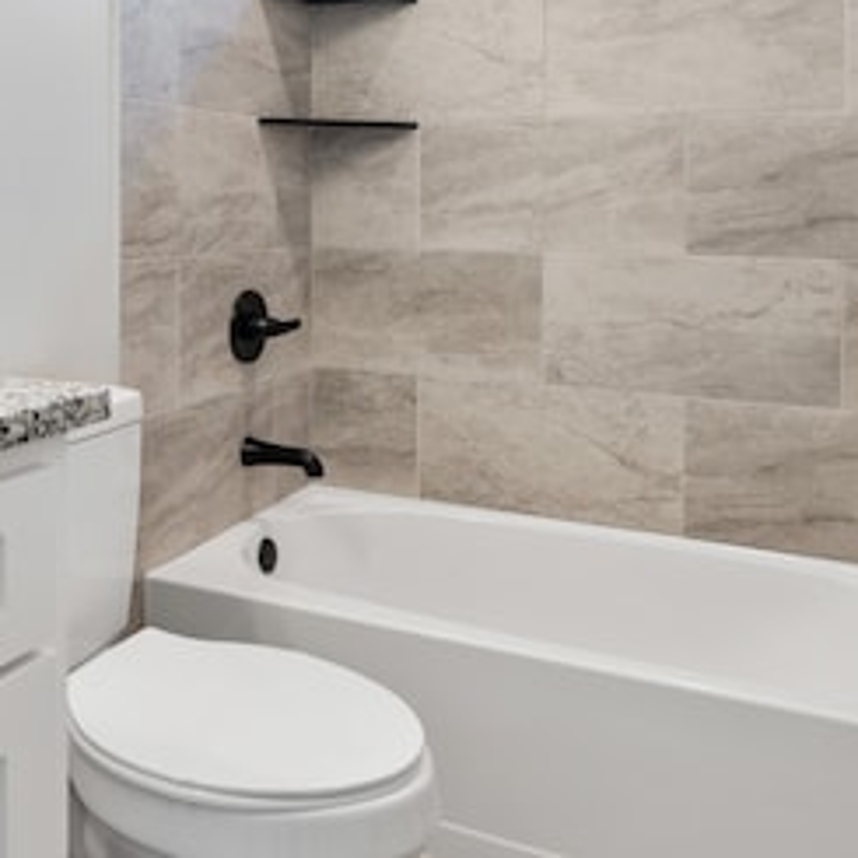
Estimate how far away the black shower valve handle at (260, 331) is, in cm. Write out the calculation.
Endpoints: (238, 293), (296, 332)
Real size ≈ 16.1 cm
Apparent size = √((296 − 238)² + (332 − 293)²) = 70 px
Focal length ≈ 1040 px
Distance = focal length × real size ÷ apparent size = 1040 × 16.1 ÷ 70 = 239.2 cm
